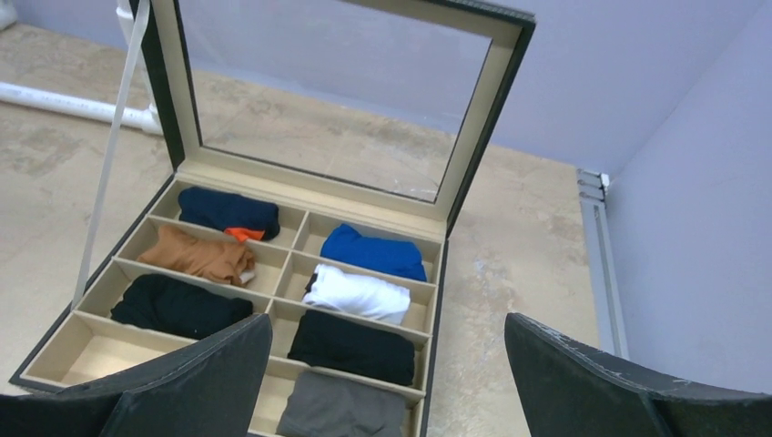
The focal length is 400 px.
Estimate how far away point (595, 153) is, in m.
0.652
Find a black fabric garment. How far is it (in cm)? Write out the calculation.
Location: (358, 350)
Opposite edges: (297, 333), (413, 367)
Span in pixels = √((413 − 297)² + (367 − 333)²) = 121 px
True span ≈ 11.4 cm
Distance = focal length × true span / span in pixels = 400 × 11.4 / 121 = 37.7 cm
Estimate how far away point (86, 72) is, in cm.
62.3
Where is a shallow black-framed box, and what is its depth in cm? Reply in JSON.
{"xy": [89, 346], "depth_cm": 37.8}
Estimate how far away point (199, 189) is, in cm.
44.5
